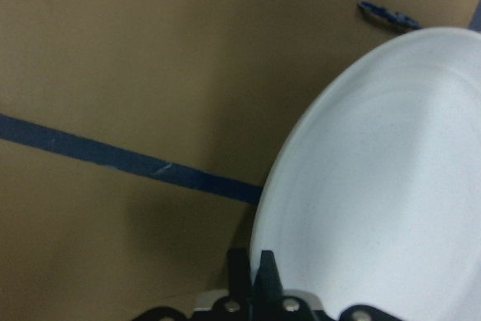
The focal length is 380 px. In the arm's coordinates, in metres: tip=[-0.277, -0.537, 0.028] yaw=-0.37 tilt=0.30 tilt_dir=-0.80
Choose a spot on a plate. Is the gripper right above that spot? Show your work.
Plate: pixel (368, 213)
Where the gripper would land: (226, 235)
Gap right in the picture ≈ 0.078 m
Gap up in the picture ≈ 0.006 m
Picture right, in the arm's axes = (cos(yaw), sin(yaw)) = (cos(-0.37), sin(-0.37)) = (0.932, -0.362)
Picture up, in the arm's axes = (-sin(yaw), cos(yaw)) = (0.362, 0.932)
Move = gap right × picture right + gap up × picture up = 0.078 × (0.932, -0.362) + 0.006 × (0.362, 0.932) = (0.075, -0.023) m
New position = tip + move = (-0.277, -0.537) + (0.075, -0.023) = (-0.202, -0.560) m
Length of the move = √(0.075² + (-0.023)²) = 0.078 m
Lined up (within 0.02 m)? 0.078 ≥ 0.02, so no
